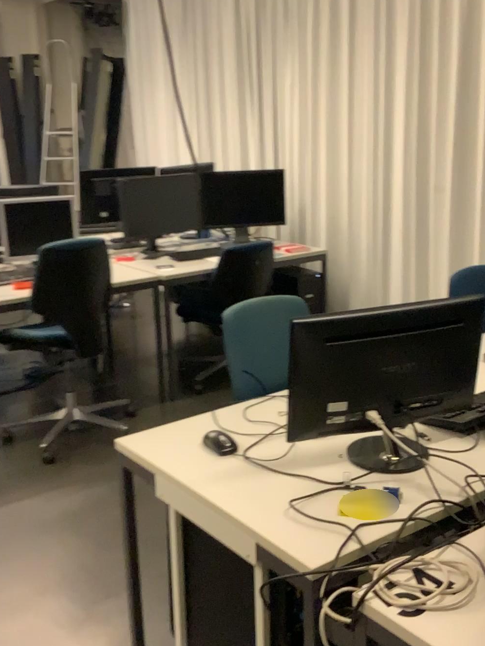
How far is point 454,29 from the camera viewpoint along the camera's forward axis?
4.06 meters

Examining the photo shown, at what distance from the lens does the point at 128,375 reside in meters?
4.44

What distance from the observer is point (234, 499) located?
172 centimetres

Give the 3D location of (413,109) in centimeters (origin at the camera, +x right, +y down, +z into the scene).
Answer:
(97, -122, 440)

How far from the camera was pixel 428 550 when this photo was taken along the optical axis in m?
1.49

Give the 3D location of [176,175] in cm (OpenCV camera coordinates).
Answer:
(-42, -95, 499)

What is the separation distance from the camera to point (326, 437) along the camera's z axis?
1942mm

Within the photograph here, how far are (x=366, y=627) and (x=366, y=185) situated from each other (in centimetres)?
369

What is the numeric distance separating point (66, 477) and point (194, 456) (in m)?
1.76

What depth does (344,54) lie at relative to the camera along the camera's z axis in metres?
4.68

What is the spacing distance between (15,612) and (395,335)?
63.1 inches

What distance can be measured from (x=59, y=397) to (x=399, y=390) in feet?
9.78

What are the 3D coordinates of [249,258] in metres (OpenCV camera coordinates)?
(0.04, -0.38, 4.59)

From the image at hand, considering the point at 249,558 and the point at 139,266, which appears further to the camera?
the point at 139,266

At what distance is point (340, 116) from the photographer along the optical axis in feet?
15.8

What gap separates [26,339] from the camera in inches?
156

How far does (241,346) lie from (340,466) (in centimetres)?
86

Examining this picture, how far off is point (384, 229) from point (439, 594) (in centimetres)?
363

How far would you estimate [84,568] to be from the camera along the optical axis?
278cm
